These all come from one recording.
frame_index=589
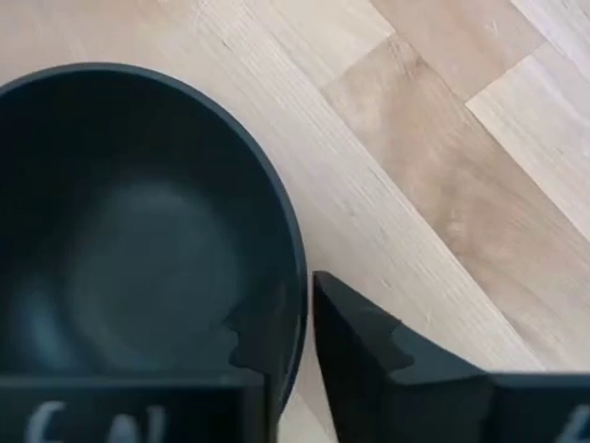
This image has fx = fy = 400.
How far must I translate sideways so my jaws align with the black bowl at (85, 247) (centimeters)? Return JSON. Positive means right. {"right_cm": -9}
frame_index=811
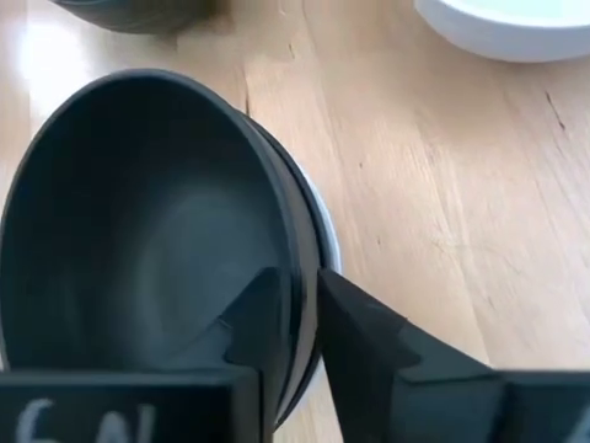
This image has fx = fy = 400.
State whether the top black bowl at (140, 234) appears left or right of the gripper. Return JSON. {"value": "left"}
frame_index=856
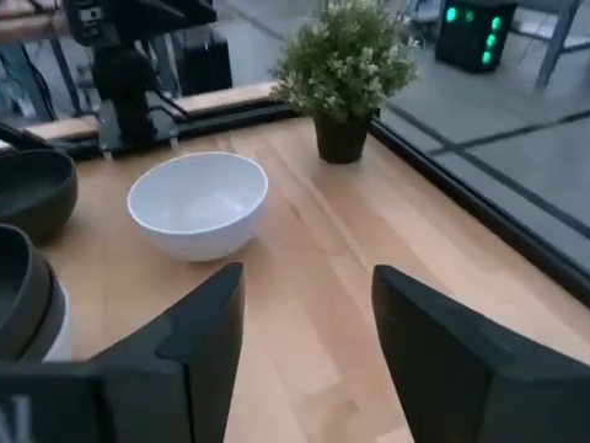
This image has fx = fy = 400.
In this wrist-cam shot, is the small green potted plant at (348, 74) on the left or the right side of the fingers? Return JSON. {"value": "right"}
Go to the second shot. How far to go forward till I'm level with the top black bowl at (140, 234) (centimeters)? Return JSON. {"value_cm": 6}
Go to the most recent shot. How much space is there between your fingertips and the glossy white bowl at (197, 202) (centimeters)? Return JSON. {"value_cm": 41}
